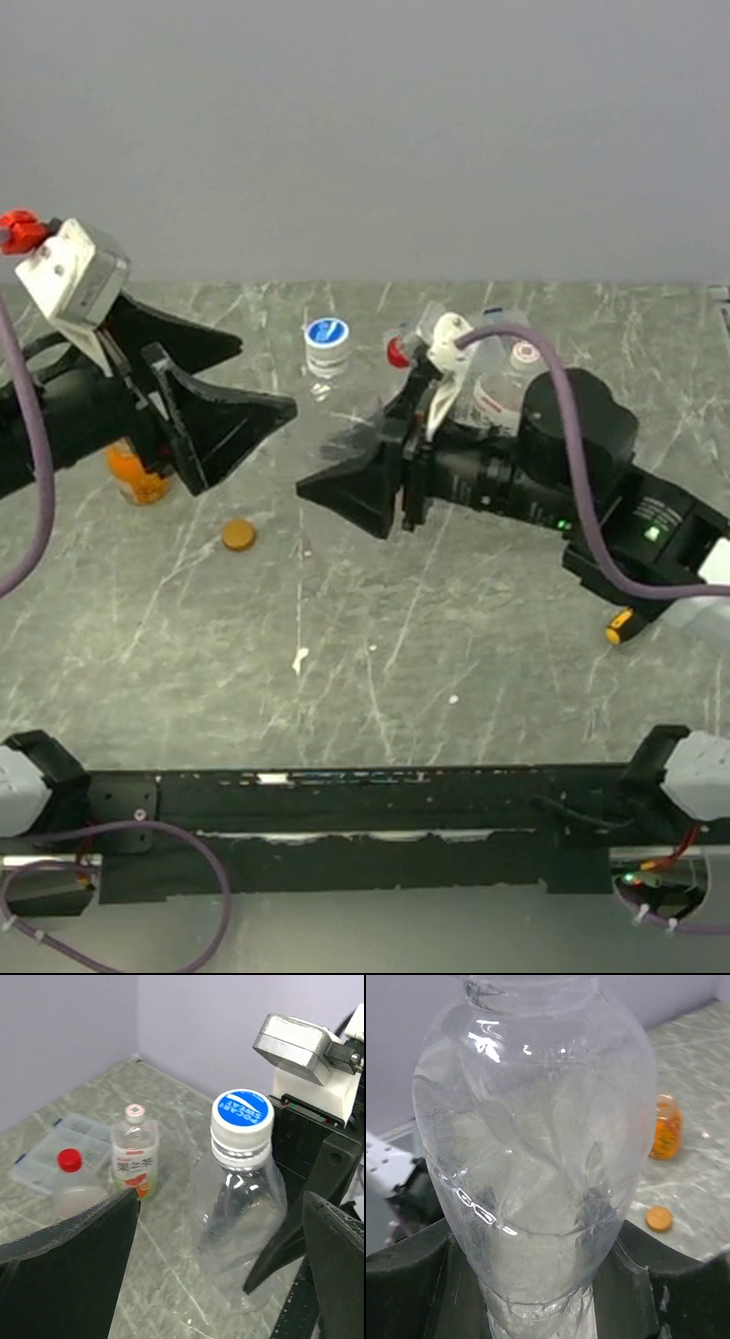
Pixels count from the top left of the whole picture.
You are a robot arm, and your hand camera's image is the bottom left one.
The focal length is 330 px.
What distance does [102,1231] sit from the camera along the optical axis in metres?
0.112

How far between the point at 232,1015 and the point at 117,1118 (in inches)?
15.13

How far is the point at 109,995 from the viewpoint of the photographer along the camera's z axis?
0.844 m

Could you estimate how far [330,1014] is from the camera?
0.656 m

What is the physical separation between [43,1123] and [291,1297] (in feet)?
2.203

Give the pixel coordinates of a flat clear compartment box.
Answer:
(42, 1165)

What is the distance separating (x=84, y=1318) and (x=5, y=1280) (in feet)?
0.133

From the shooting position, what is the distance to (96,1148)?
76.8cm

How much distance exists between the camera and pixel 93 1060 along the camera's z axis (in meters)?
0.924

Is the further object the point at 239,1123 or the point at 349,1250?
the point at 239,1123

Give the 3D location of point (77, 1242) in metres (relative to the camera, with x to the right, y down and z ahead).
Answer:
(-0.028, 0.024, 0.096)

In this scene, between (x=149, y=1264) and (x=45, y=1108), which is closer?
(x=149, y=1264)

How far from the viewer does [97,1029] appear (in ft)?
2.872

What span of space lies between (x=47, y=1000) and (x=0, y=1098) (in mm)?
226

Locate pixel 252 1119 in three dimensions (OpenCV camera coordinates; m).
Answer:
(0.034, -0.018, 0.151)

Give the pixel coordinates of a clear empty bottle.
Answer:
(239, 1203)

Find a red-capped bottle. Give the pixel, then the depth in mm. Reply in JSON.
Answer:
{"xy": [70, 1183], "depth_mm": 514}

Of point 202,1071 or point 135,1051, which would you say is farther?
point 135,1051

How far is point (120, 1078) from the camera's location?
0.964 metres

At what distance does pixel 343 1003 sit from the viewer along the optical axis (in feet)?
2.069

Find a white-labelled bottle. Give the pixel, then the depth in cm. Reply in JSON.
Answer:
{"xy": [134, 1151], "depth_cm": 58.0}

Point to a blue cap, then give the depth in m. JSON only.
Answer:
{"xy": [242, 1116], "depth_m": 0.153}
